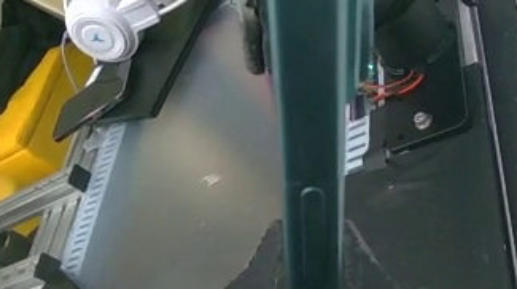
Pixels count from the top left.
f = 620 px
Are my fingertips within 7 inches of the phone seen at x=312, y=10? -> yes
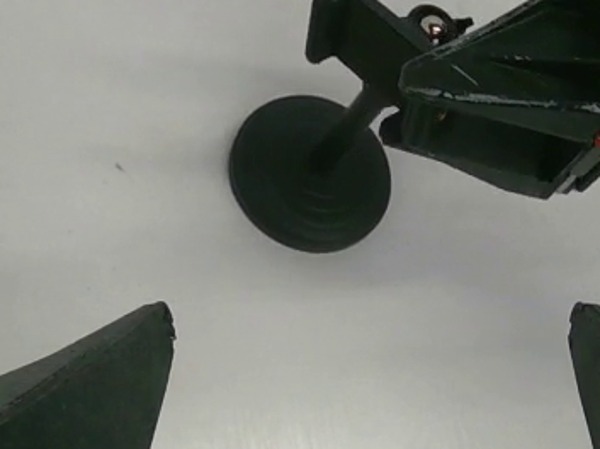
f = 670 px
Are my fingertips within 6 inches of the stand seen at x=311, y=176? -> no
